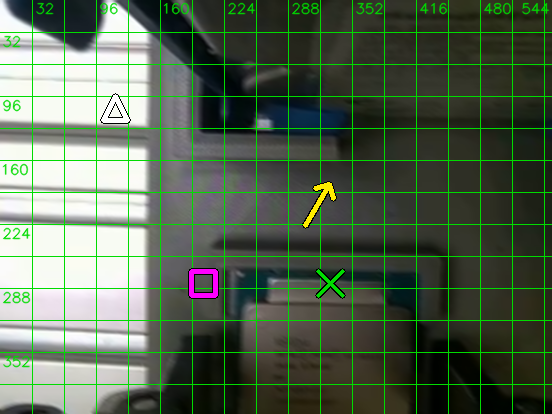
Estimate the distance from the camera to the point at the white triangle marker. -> approximately 168 mm
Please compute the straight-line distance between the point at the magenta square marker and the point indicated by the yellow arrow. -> approximately 42 mm
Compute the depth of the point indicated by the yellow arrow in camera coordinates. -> approximately 162 mm
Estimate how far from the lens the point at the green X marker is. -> approximately 155 mm
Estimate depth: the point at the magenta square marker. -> approximately 166 mm
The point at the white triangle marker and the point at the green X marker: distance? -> approximately 74 mm
